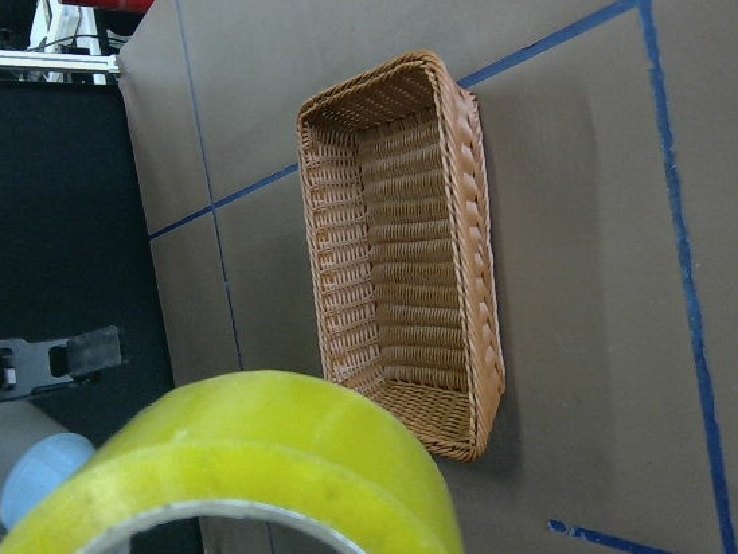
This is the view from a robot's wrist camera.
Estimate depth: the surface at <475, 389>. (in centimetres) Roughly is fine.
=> It's roughly 51 centimetres from the lens.
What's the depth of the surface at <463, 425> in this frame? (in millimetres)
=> The depth is 564 millimetres.
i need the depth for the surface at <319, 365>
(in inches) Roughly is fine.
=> 33 inches from the camera.
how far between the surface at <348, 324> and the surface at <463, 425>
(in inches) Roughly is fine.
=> ~7 inches
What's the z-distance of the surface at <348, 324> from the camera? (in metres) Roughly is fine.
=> Its depth is about 0.70 metres.
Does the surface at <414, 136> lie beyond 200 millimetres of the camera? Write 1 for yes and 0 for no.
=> 1
